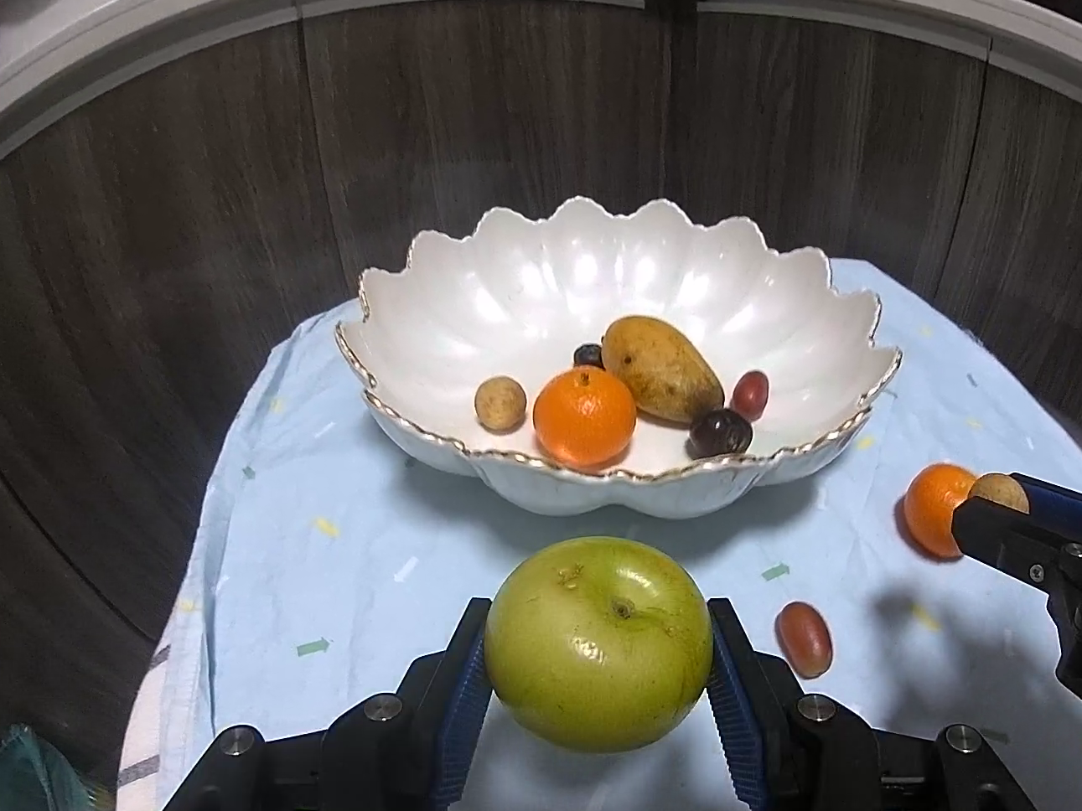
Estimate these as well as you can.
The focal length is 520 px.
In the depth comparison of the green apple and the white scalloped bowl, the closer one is the green apple.
